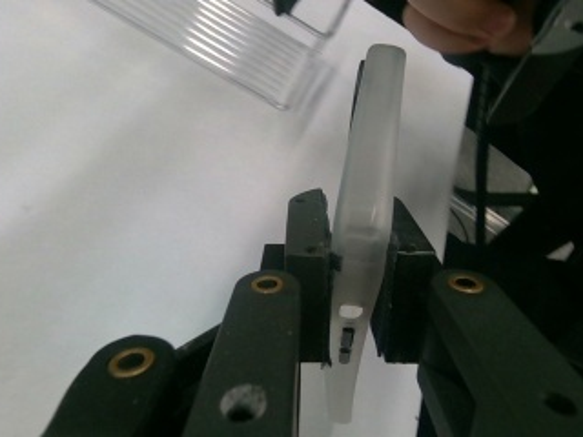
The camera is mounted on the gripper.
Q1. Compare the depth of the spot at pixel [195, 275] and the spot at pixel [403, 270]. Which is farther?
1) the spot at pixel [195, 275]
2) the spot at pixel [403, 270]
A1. 1

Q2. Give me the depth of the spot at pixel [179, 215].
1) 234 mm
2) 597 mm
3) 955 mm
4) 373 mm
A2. 1

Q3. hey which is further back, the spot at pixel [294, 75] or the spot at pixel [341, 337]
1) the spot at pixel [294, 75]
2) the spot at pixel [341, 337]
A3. 1

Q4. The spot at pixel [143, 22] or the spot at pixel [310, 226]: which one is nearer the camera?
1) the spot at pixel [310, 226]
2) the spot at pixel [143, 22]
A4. 1

